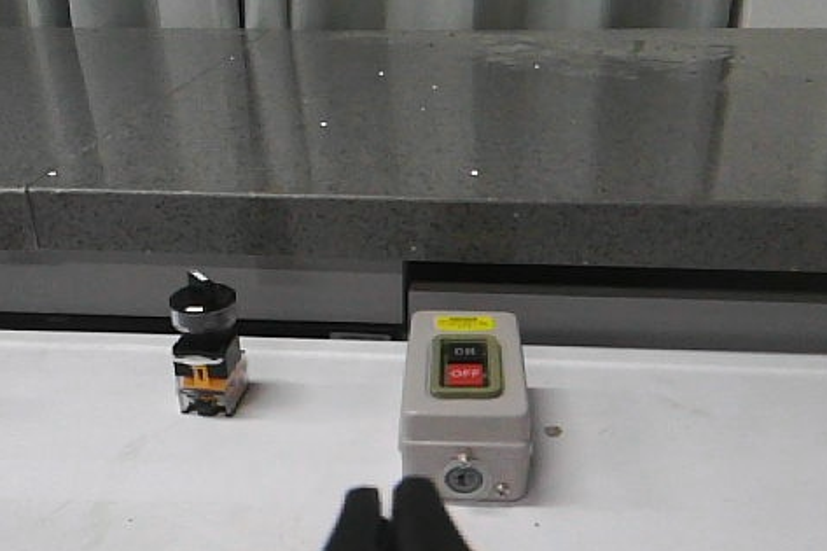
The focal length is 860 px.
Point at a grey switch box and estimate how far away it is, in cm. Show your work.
Location: (464, 411)
Opposite edges: (403, 406), (528, 406)
Apparent span = 528 - 403 = 125 px
Actual span ≈ 5.5 cm
Distance from the camera = focal length * actual span / apparent span = 860 * 5.5 / 125 = 37.8 cm
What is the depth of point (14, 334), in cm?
55.2
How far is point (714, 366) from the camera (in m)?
0.50
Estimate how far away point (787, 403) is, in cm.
46.7
